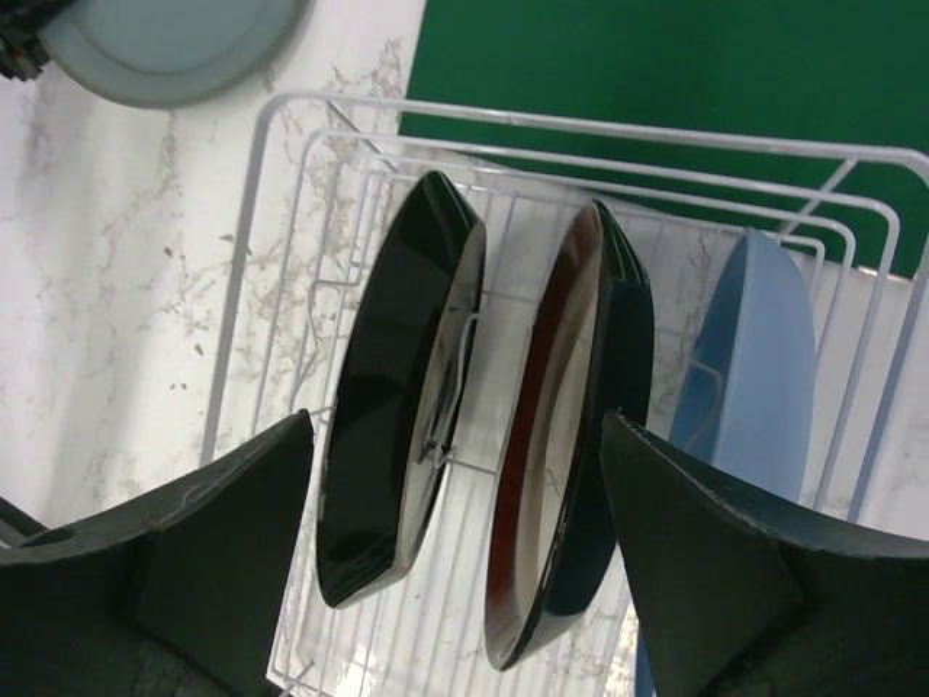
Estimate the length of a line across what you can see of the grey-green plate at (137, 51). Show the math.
Physical size ≈ 17.5 cm
Edges: (48, 53), (275, 53)
Apparent size = 275 - 48 = 227 px
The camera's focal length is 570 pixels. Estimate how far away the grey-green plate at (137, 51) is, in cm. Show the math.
Distance from the camera = focal length × physical size / apparent size = 570 × 17.5 / 227 = 43.9 cm
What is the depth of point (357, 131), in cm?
40.1
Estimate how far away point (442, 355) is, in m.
0.225
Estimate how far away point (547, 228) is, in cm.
36.1
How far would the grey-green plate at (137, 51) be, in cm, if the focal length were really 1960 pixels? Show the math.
Distance from the camera = focal length × physical size / apparent size = 1960 × 17.5 / 227 = 151.1 cm
